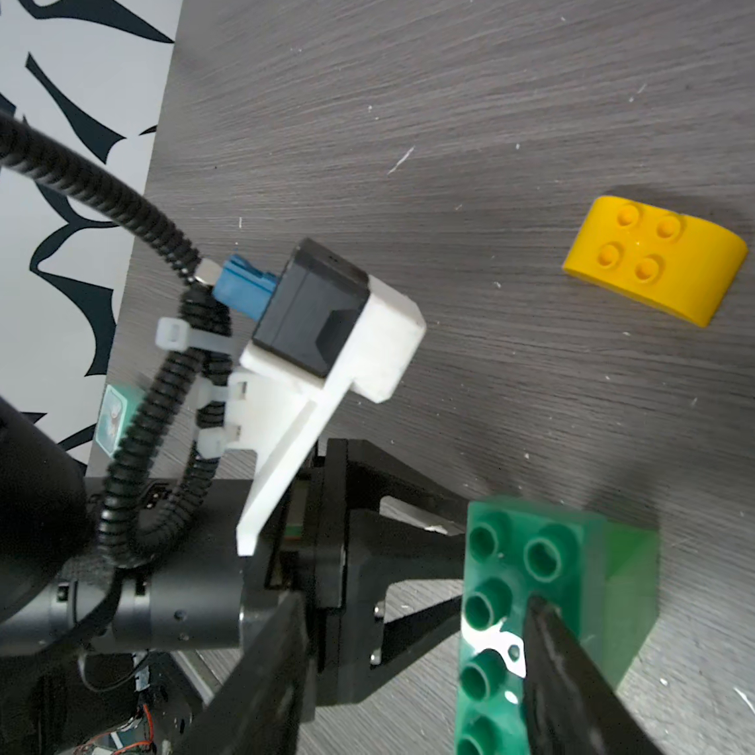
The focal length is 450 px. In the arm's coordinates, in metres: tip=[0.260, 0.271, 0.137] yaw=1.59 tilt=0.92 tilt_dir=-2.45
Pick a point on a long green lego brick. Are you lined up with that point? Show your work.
Long green lego brick: at (542, 549)
Going straight down, the gripper lands at: (486, 590)
Error right in the image: about 0.014 m
Error up in the image: about 0.011 m
Image right, in the arm's axes = (cos(yaw), sin(yaw)) = (cos(1.59), sin(1.59)) = (-0.019, 1.000)
Image up, in the arm's axes = (-sin(yaw), cos(yaw)) = (-1.000, -0.019)
Move = error right * image right + error up * image up = 0.014 * (-0.019, 1.000) + 0.011 * (-1.000, -0.019) = (-0.011, 0.014) m
Target = tip + move = (0.260, 0.271) + (-0.011, 0.014) = (0.249, 0.285) m
Length of the move = sqrt((-0.011)^2 + 0.014^2) = 0.018 m
Lined up (within 0.02 m)? 0.018 < 0.02, so yes
